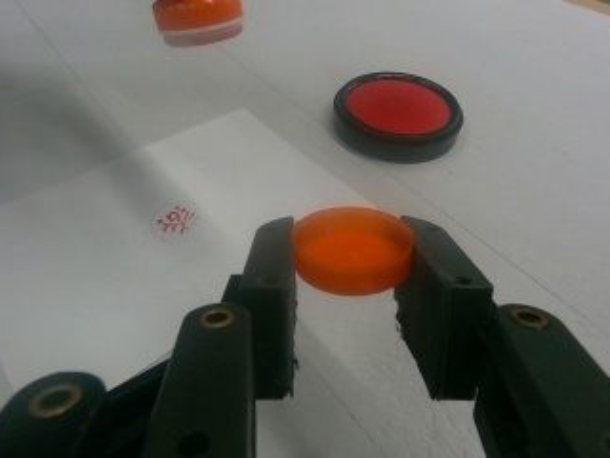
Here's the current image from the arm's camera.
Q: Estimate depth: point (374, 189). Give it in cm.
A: It's about 19.4 cm away.
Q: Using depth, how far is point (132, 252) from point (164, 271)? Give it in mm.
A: About 18 mm apart.
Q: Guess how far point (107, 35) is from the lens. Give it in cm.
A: 29.3 cm.
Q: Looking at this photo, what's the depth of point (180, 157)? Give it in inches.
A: Somewhere near 8.1 in.
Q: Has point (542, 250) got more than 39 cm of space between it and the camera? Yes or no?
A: No
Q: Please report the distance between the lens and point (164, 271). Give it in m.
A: Somewhere near 0.160 m.
